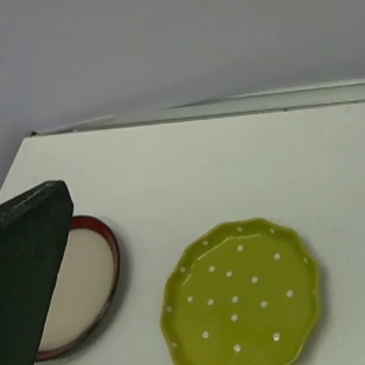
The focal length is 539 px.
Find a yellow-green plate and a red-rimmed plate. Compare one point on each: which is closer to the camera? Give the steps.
Yellow-green plate: at (241, 320), depth ≈ 59.9 cm
Red-rimmed plate: at (79, 286), depth ≈ 72.3 cm
Compare the depths: 59.9 < 72.3
Closer: yellow-green plate
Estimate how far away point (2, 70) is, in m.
0.89
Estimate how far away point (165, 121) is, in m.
0.87
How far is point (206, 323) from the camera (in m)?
0.61
